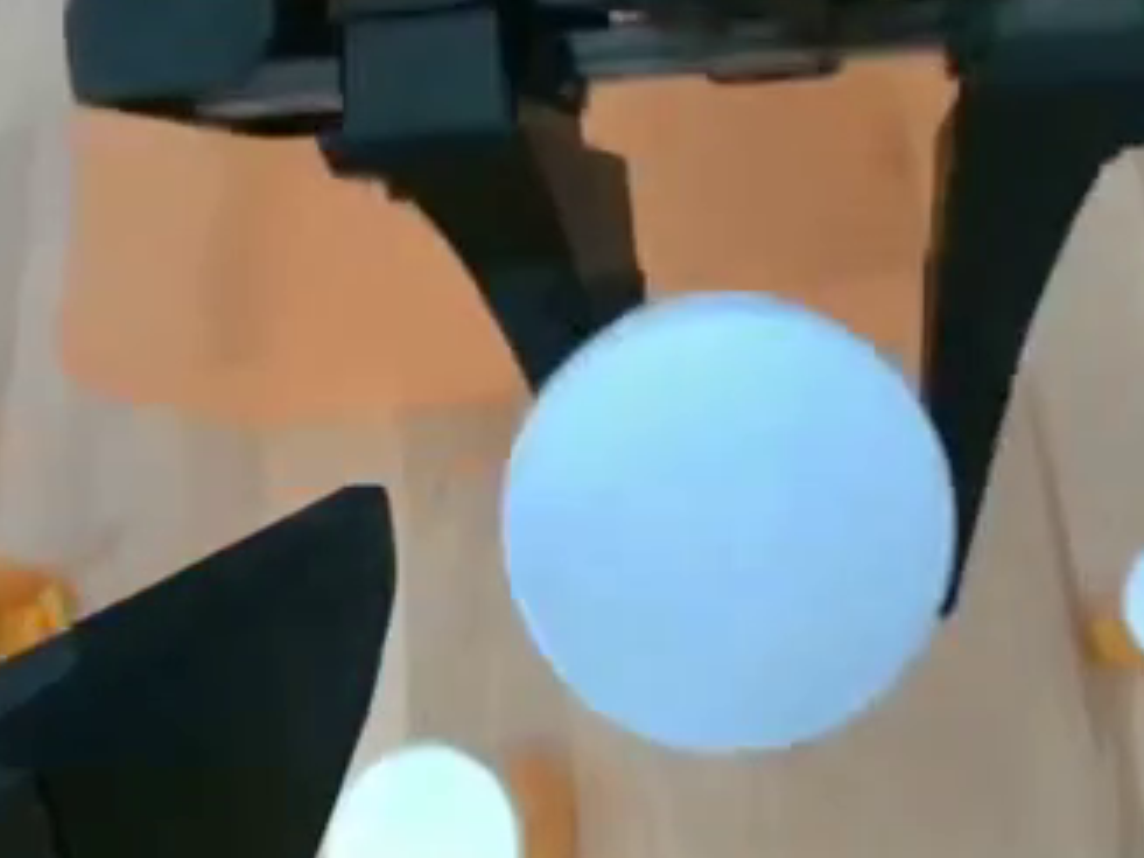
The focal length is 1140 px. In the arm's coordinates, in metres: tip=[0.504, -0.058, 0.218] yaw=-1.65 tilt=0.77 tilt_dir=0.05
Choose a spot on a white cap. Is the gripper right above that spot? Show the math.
White cap: pixel (729, 520)
Going straight down, the gripper lands at: (793, 542)
Gap right in the image ≈ -0.005 m
Gap up in the image ≈ 0.002 m
Image right, in the arm's axes = (cos(yaw), sin(yaw)) = (cos(-1.65), sin(-1.65)) = (-0.079, -0.997)
Image up, in the arm's axes = (-sin(yaw), cos(yaw)) = (0.997, -0.079)
Move = gap right × image right + gap up × image up = -0.005 × (-0.079, -0.997) + 0.002 × (0.997, -0.079) = (0.002, 0.005) m
Target = tip + move = (0.504, -0.058) + (0.002, 0.005) = (0.506, -0.053) m
Distance to move = √(0.002² + 0.005²) = 0.005 m
Lined up (within 0.02 m)? 0.005 < 0.02, so yes
